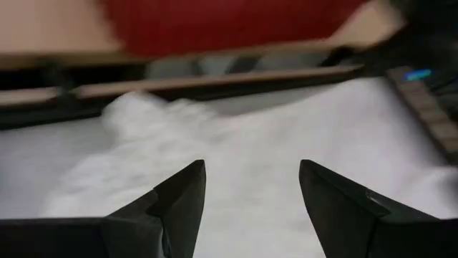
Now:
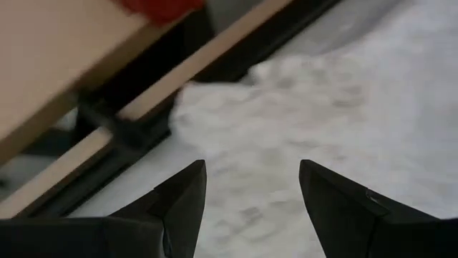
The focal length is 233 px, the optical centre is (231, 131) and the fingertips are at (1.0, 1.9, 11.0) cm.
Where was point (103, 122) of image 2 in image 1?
[59, 85]
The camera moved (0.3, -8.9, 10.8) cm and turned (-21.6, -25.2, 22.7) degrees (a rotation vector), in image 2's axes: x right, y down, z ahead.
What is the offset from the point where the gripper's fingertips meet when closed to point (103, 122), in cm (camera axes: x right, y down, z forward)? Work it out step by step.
Same point in image 1: (59, 85)
Lens distortion: small
With the camera's turn undone = (59, 85) rotated by (21.6, 25.2, -22.7) degrees = (156, 51)
Shift in y = 51 − 122 = -71 px
Pixels from centre = 51 − 131 = -80 px
Depth = (focal length × move down − pixels from centre × move ahead) / shift = (233 × (-8.9) − (-80) × 10.8) / (-71) = (-2073.7 − (-864)) / (-71) = -1209.7 / (-71) = 17.0 cm
Right of the camera = (x − centre x) × depth / focal length = (103 − 231) × 17.0 / 233 = -9.3 cm
Down from the camera = (y − centre y) × depth / focal length = (122 − 131) × 17.0 / 233 = -0.7 cm
From the fingertips = (right, down, depth) − fingertips = (-9.3, -0.7, 17.0) − (1.0, 1.9, 11.0) = (-10.3, -2.6, 6.0) cm
Between the fingers? no
